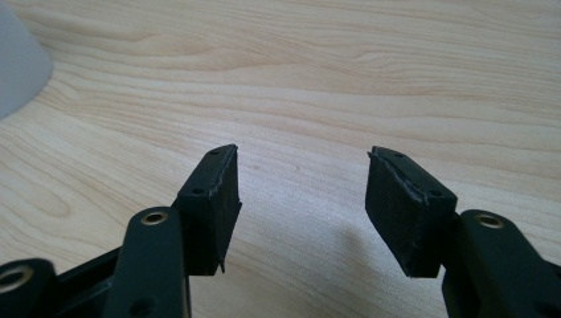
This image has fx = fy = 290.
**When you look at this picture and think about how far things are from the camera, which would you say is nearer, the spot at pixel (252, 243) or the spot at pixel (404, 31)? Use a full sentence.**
Between the spot at pixel (252, 243) and the spot at pixel (404, 31), the one closer to the camera is the spot at pixel (252, 243).

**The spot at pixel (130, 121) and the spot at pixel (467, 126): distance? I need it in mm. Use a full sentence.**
The actual distance between the spot at pixel (130, 121) and the spot at pixel (467, 126) is close to 183 mm.

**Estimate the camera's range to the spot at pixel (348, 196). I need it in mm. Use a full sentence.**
Along the camera's viewing axis, the spot at pixel (348, 196) is 129 mm out.

